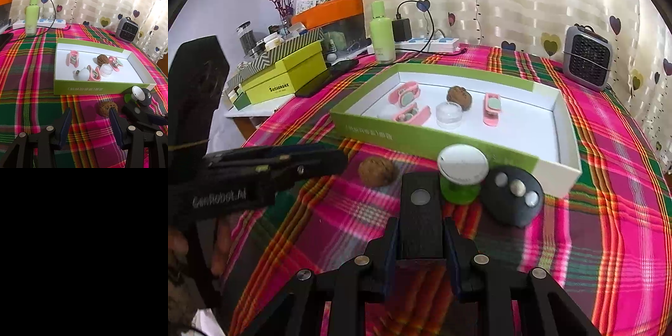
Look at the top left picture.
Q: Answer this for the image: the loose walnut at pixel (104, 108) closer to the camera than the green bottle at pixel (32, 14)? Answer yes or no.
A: Yes.
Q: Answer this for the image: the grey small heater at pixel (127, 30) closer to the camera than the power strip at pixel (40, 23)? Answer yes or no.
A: No.
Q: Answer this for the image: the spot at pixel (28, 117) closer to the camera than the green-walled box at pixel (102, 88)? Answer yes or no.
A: Yes.
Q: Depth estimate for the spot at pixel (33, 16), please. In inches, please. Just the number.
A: 9.0
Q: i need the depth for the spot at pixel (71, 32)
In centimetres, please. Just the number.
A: 35.1
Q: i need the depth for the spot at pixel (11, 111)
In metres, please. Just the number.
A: 0.113
